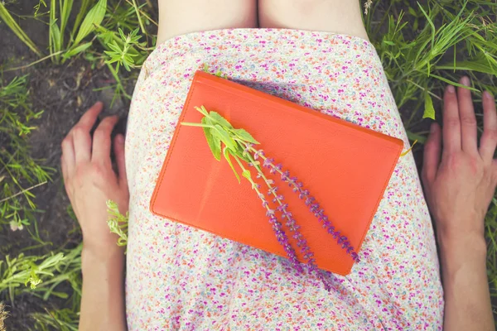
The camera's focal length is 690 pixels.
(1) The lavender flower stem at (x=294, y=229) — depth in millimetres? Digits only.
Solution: 655
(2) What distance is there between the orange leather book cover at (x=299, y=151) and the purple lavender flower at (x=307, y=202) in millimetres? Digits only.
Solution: 49
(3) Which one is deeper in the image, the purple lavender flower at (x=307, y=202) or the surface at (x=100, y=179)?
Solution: surface at (x=100, y=179)
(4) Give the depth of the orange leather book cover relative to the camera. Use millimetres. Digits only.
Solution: 654
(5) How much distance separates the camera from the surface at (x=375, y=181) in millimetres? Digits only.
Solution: 661
